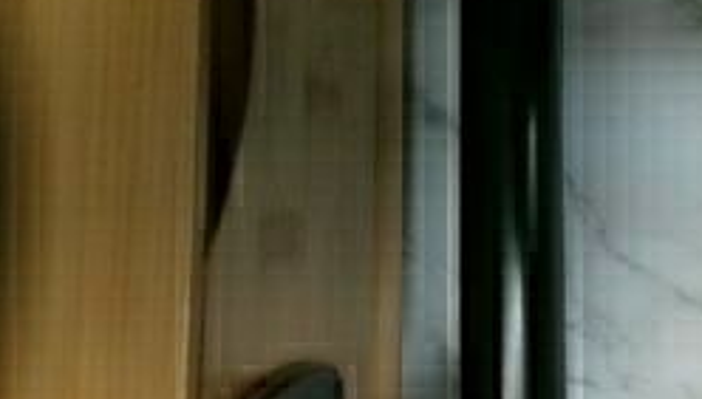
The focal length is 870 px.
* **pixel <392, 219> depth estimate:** 25 cm
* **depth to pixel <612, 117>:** 25 cm
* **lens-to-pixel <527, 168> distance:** 17 cm
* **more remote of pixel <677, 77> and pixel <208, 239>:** pixel <677, 77>
